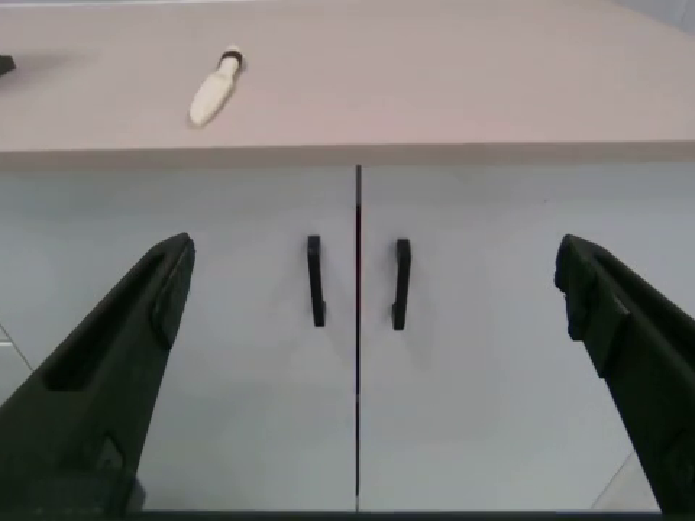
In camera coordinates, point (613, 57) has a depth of 0.504 meters.
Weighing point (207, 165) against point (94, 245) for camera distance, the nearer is point (207, 165).
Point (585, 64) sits 0.484 meters from the camera.
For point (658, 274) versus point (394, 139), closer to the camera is point (394, 139).
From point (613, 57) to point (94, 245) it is 0.562 meters.
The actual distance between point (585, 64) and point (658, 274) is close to 0.226 meters.
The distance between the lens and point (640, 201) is 0.388 meters.
